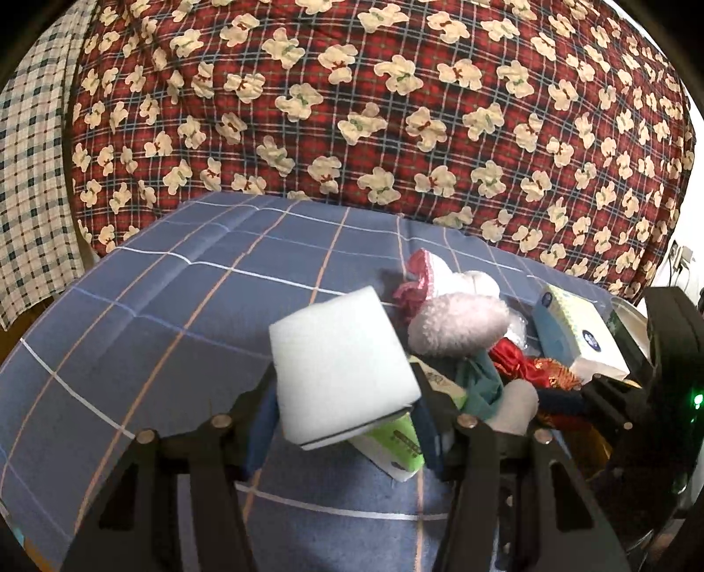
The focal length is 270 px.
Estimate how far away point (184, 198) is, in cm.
48.2
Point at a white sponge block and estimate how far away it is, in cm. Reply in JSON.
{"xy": [346, 376], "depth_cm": 9.8}
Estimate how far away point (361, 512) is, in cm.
10.6
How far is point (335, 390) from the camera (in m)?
0.10
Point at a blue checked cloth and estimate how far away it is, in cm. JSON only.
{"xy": [165, 328], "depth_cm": 17.7}
